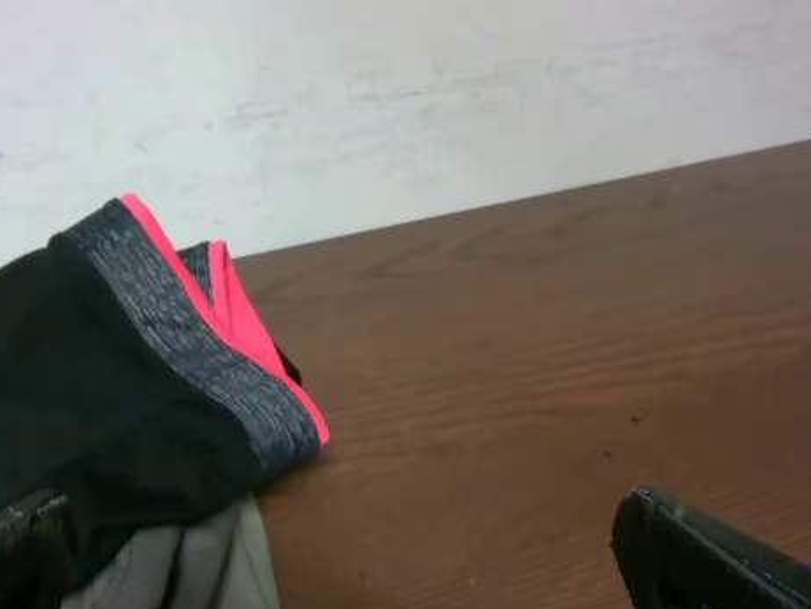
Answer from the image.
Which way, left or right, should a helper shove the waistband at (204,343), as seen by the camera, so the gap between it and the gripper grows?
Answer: Left
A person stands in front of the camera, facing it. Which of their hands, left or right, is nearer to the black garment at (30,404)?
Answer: Right
